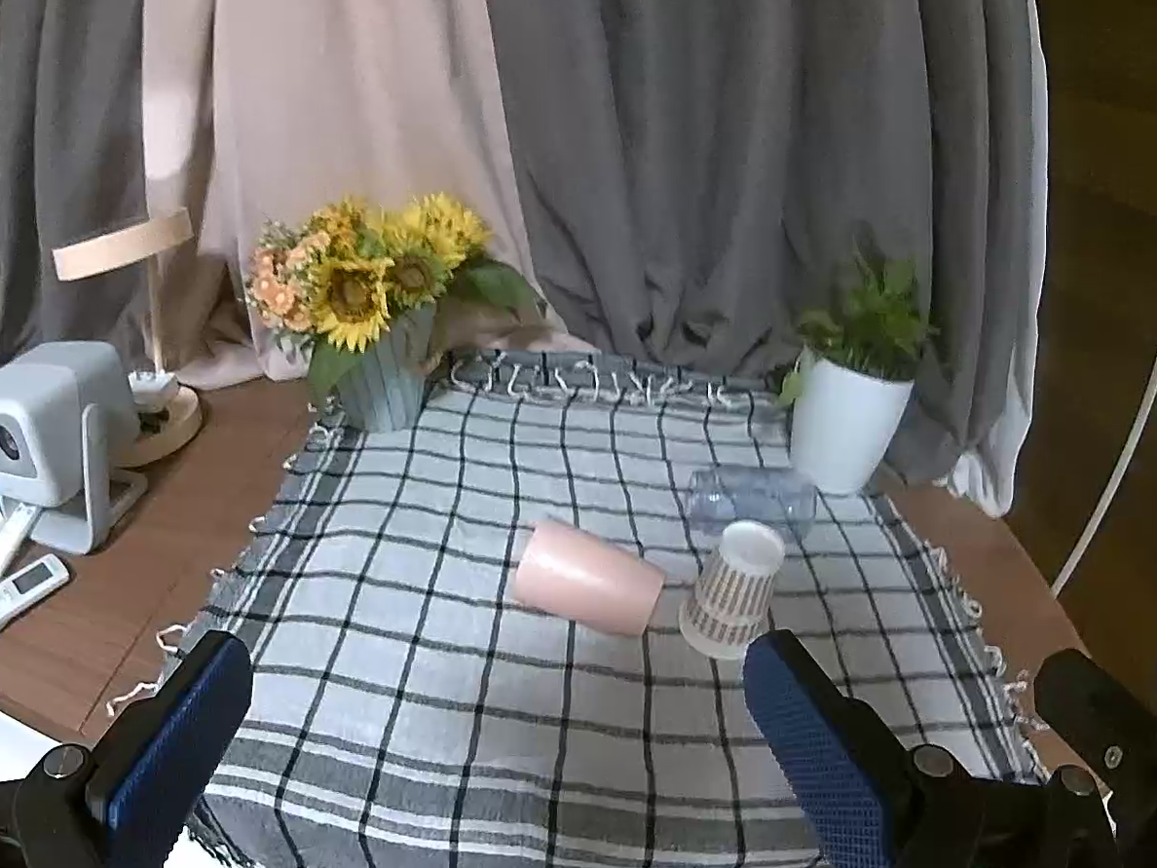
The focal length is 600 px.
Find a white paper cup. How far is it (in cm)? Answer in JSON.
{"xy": [724, 615], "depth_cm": 41.3}
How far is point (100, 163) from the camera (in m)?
0.642
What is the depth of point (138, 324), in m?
0.814
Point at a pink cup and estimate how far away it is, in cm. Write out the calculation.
Position in the image: (572, 576)
Edges: (522, 557), (655, 601)
Apparent size = √((655 - 522)² + (601 - 557)²) = 140 px
True size ≈ 10.4 cm
Depth = focal length × true size / apparent size = 600 × 10.4 / 140 = 44.6 cm
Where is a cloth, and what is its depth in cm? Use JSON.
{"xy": [442, 738], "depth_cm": 37.0}
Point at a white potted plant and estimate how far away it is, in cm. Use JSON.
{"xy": [847, 387], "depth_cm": 54.6}
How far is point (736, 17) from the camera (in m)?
0.489
